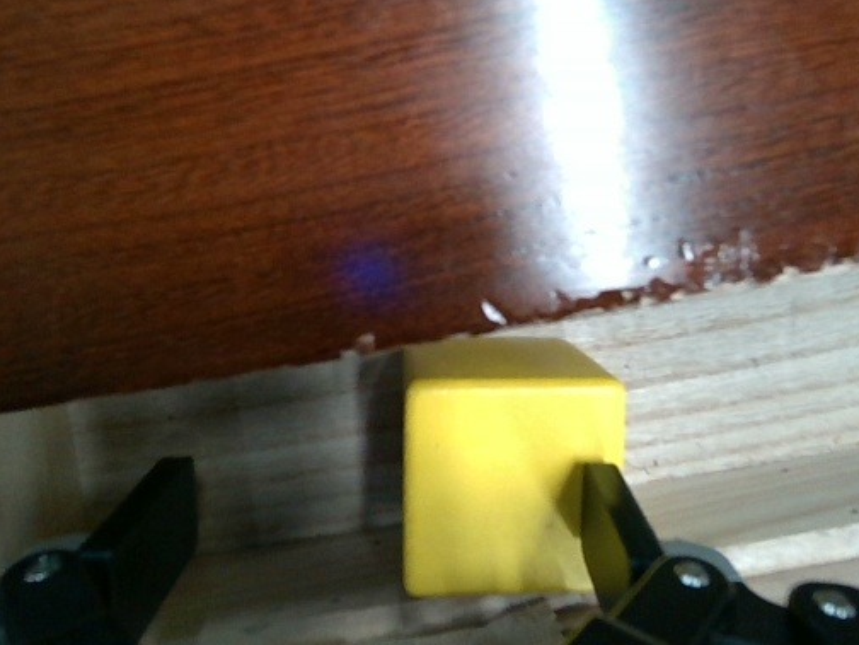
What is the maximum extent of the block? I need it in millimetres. 62
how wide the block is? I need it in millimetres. 39
